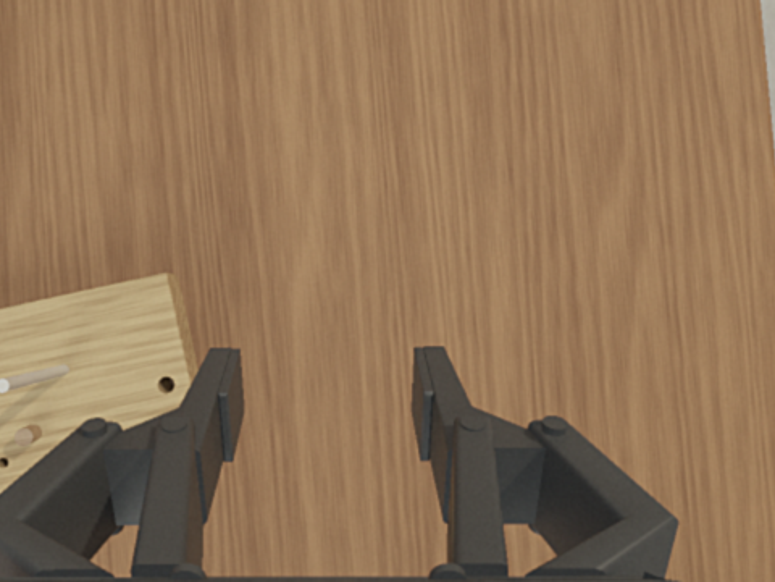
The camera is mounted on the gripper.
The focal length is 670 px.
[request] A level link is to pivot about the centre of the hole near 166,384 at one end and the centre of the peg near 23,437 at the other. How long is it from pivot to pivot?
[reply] 60 mm.
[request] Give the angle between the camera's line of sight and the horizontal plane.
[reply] 83 deg.
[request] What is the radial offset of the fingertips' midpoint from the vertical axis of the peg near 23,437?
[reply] 127 mm.
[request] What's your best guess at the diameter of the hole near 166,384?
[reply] 7 mm.
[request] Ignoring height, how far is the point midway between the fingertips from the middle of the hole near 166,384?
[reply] 67 mm.
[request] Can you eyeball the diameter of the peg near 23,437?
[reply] 8 mm.
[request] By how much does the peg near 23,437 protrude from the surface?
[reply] 10 mm.
